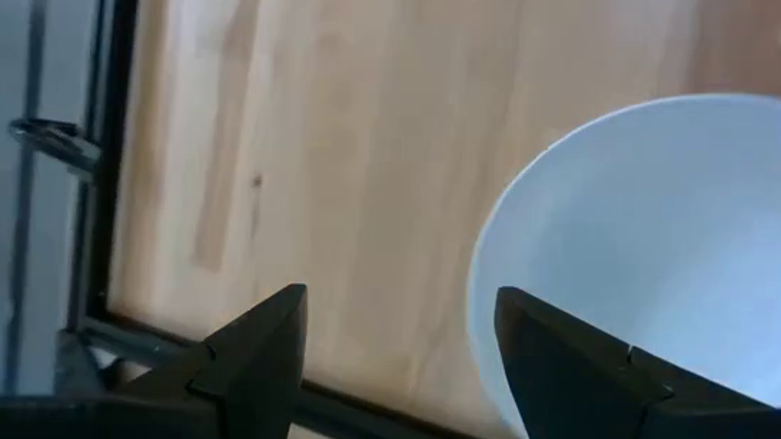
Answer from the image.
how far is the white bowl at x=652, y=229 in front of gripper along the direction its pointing That'd be 111mm.
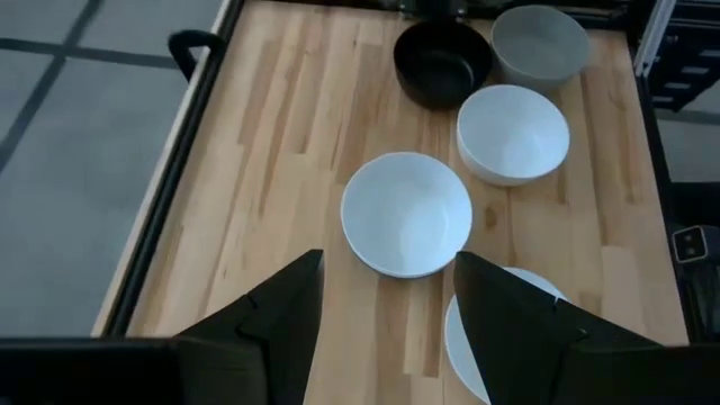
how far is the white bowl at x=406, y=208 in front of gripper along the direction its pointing That'd be 381mm.
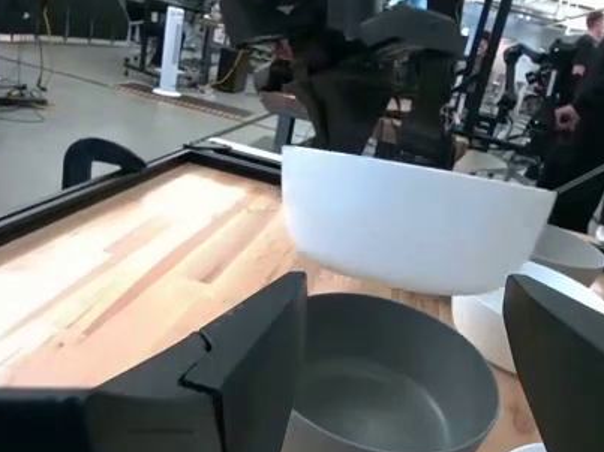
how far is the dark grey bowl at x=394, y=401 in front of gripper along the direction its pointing That'd be 204mm.
